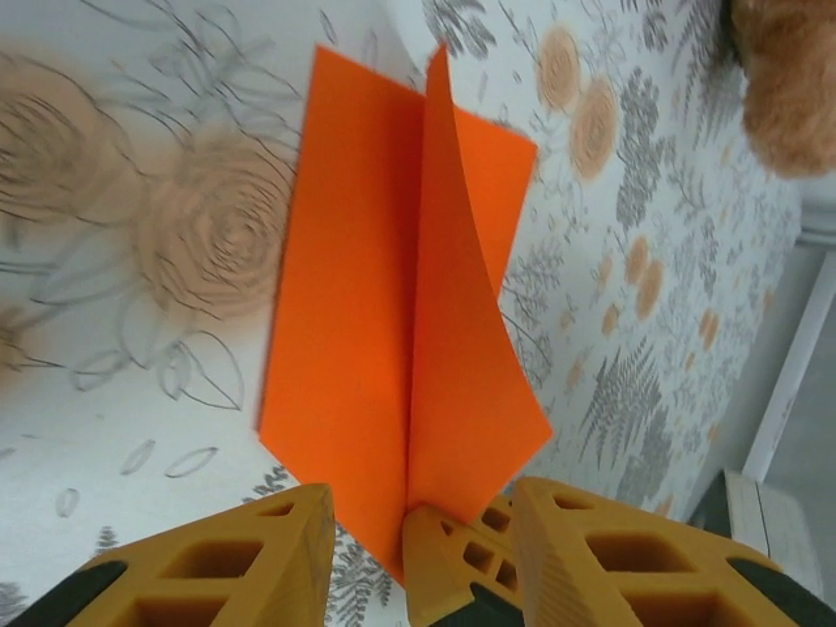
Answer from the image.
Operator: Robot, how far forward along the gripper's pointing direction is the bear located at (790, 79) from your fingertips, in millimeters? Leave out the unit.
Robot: 216
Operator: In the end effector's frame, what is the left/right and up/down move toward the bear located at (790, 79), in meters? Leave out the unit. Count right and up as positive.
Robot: (+0.187, +0.069)
